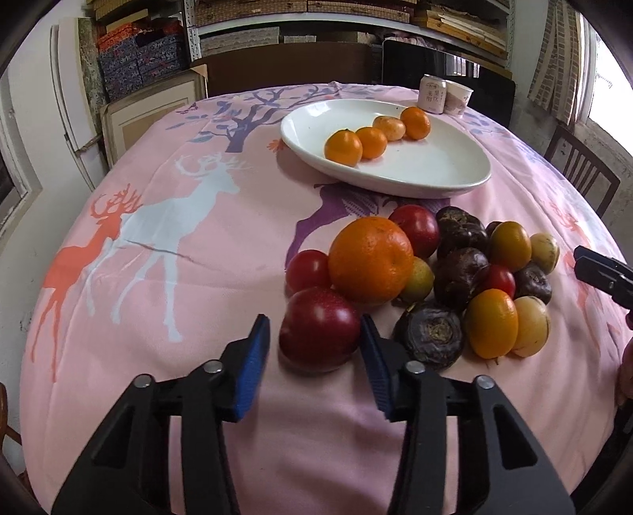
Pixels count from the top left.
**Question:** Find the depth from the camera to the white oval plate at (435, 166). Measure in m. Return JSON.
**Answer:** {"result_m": 0.245}

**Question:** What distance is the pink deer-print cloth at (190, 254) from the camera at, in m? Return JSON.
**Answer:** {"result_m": 0.167}

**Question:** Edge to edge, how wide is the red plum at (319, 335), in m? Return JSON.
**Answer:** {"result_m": 0.036}

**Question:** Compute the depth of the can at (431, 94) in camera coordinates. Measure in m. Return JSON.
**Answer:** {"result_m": 0.402}

